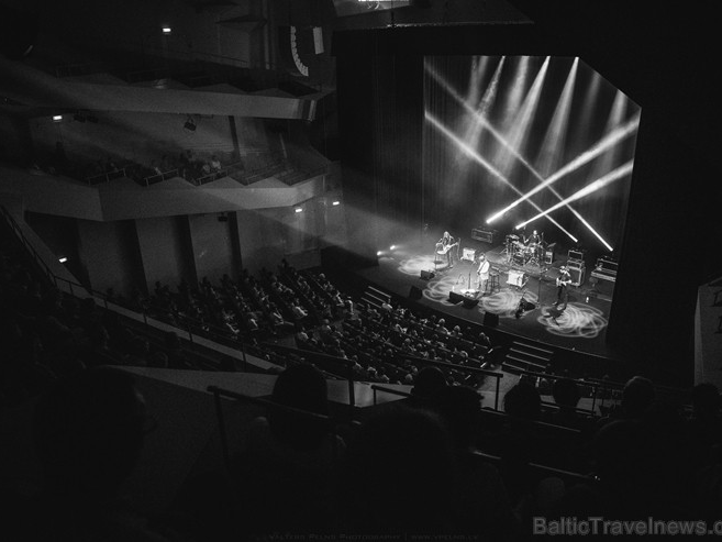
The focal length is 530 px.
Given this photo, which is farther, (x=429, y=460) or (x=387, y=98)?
(x=387, y=98)

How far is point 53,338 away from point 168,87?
472 inches

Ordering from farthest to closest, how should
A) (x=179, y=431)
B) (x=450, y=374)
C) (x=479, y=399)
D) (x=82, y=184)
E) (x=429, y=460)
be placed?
(x=82, y=184) > (x=450, y=374) > (x=179, y=431) > (x=479, y=399) > (x=429, y=460)

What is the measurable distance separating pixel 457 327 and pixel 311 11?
42.5ft

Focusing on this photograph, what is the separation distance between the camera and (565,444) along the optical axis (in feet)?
11.9

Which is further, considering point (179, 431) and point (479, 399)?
point (179, 431)

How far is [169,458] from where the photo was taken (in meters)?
3.27

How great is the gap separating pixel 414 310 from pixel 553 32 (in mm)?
9337

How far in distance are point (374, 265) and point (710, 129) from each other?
13.0m

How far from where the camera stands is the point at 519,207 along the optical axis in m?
18.2

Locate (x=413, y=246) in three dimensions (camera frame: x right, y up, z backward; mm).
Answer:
(1857, 846, -18601)

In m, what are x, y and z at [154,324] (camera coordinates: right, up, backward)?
(-3.41, -0.89, -8.87)

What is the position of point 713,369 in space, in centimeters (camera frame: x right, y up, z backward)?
(510, -143, -756)

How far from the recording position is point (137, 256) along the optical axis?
16.9 m

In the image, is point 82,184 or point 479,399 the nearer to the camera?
point 479,399

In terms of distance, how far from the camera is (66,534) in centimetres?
142

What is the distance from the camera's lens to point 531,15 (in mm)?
6622

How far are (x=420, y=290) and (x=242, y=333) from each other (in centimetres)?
509

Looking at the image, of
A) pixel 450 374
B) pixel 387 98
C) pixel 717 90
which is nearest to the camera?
pixel 717 90

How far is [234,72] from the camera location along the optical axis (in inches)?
704

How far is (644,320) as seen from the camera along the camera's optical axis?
11339 mm

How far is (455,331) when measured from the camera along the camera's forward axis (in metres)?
12.8

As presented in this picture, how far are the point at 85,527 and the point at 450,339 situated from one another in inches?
433
